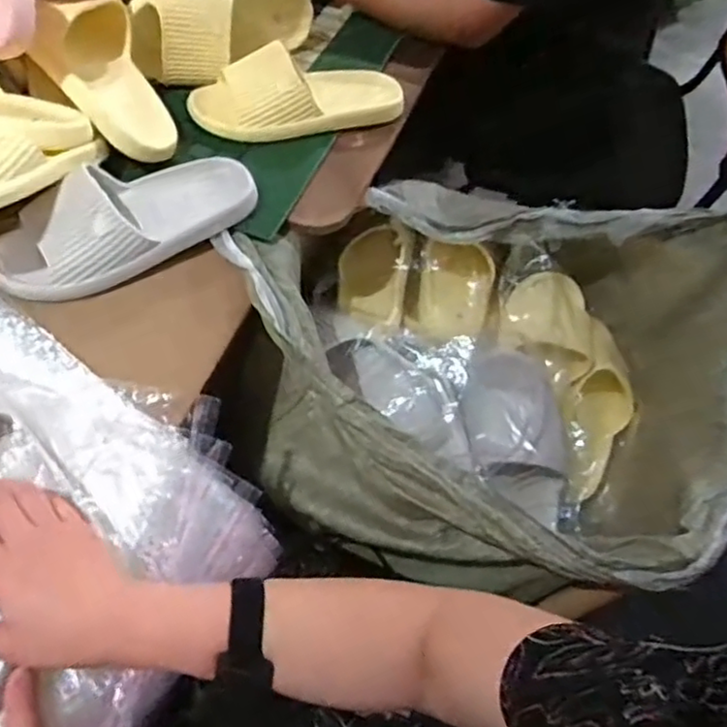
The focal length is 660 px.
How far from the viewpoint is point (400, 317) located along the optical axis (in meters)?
0.884

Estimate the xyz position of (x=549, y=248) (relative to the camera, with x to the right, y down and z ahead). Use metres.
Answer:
(0.254, -0.157, 0.930)

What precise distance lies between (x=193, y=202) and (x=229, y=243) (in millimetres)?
60

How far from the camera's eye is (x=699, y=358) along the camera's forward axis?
2.868ft

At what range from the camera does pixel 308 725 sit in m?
0.503

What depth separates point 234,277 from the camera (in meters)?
0.664

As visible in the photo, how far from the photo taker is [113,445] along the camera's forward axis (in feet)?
1.682

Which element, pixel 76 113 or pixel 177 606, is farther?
pixel 76 113

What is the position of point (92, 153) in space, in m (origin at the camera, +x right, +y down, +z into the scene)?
(-0.281, -0.217, 0.683)

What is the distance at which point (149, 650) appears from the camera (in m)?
0.413

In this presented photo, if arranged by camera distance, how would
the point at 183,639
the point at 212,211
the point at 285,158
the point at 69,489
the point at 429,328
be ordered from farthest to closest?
the point at 429,328, the point at 285,158, the point at 212,211, the point at 69,489, the point at 183,639

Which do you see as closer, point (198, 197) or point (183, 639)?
point (183, 639)

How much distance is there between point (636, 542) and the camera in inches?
21.59

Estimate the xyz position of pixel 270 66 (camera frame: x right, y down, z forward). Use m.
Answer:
(-0.109, -0.346, 0.783)

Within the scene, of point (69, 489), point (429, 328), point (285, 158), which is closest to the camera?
point (69, 489)

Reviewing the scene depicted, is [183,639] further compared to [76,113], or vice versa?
[76,113]

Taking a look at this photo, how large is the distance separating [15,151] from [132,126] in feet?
0.504

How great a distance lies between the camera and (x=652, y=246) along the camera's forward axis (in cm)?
86.6

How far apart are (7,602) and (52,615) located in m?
0.029

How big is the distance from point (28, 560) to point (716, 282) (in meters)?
0.792

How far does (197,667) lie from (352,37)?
37.25 inches

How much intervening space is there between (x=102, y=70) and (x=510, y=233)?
533 mm

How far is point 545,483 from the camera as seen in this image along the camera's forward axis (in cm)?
80.3
